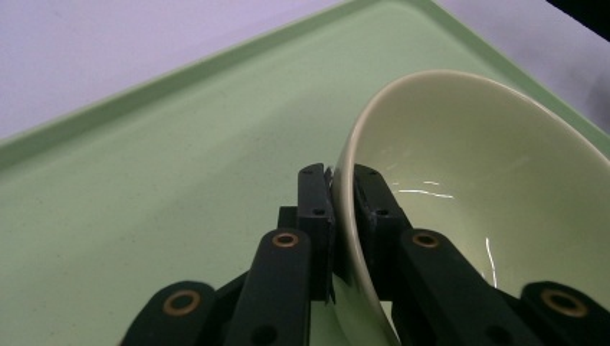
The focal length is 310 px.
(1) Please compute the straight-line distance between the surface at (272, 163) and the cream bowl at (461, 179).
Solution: 10.2cm
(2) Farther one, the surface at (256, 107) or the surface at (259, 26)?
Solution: the surface at (259, 26)
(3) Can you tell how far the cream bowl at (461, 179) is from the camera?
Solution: 16.9cm
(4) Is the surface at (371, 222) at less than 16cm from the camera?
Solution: yes
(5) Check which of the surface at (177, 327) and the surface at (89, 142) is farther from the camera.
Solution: the surface at (89, 142)
